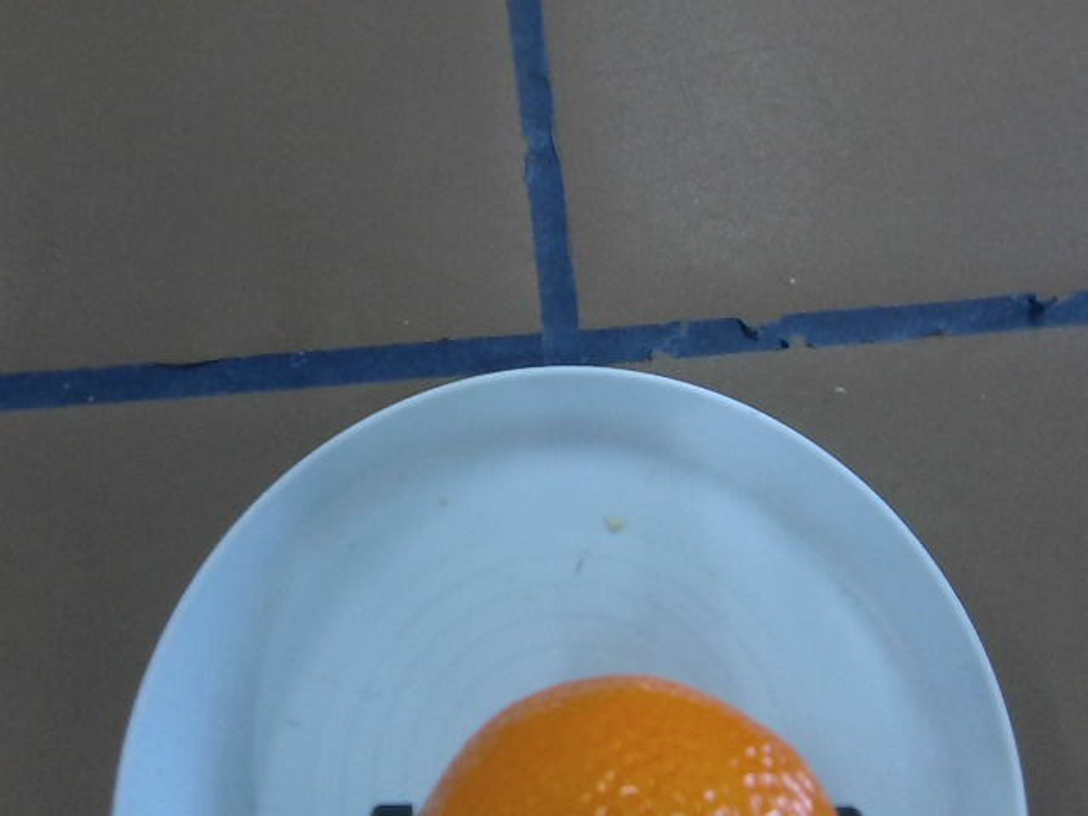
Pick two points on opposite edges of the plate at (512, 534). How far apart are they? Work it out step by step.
True size ≈ 17.0 cm
Opposite edges: (187, 591), (952, 591)
Size in pixels = 952 - 187 = 765 px
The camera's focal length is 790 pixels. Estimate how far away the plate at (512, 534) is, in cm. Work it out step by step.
Depth = focal length * true size / size in pixels = 790 * 17.0 / 765 = 17.6 cm
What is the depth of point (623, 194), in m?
0.216
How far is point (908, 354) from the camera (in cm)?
20.7
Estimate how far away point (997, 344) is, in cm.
20.7
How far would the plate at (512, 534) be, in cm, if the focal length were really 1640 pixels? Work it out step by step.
Depth = focal length * true size / size in pixels = 1640 * 17.0 / 765 = 36.4 cm
